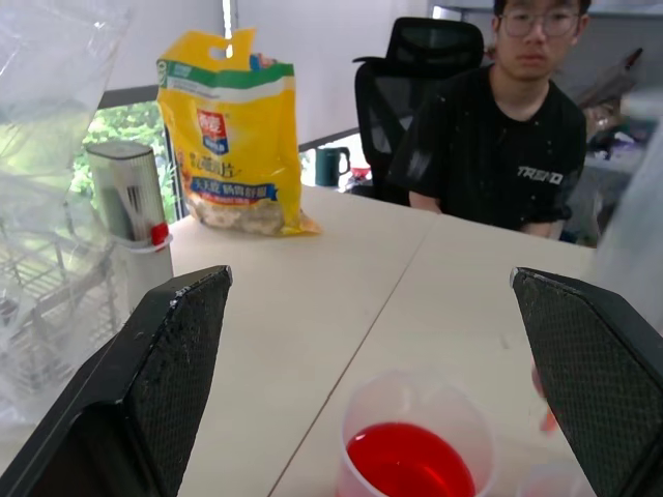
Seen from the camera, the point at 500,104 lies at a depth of 889 mm.
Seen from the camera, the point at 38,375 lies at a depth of 252 mm.
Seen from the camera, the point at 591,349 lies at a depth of 72 mm.
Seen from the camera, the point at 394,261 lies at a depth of 596 mm.
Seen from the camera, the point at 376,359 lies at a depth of 416 mm.
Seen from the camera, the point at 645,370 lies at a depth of 60 mm.
